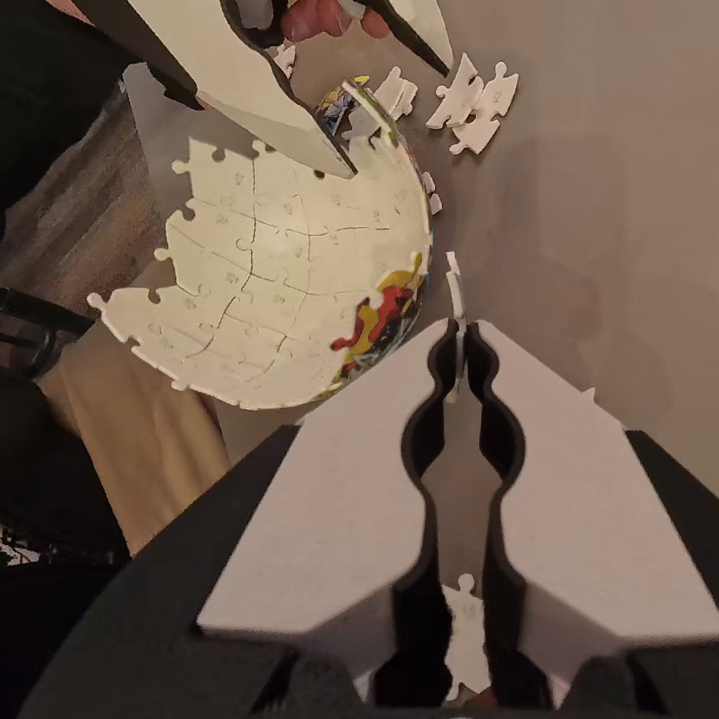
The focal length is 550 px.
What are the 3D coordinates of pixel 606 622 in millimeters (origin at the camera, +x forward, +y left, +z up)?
(59, -29, -31)

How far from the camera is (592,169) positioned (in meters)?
0.208

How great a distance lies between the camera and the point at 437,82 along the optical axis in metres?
0.279

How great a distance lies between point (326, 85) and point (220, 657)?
0.337 m

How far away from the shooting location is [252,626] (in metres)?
0.066

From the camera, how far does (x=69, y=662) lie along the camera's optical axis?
6.6cm

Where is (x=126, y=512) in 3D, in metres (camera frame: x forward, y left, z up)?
(0.331, 0.123, -0.086)

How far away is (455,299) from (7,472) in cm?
26.8

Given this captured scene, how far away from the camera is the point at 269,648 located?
2.53 inches

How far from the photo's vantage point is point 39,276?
7.802 feet

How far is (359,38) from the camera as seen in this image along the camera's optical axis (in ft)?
1.093

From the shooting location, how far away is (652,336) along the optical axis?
0.568ft

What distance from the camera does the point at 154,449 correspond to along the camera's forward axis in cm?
34.5

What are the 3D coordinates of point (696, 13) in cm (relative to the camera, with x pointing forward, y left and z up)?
(19.9, -13.4, 13.6)
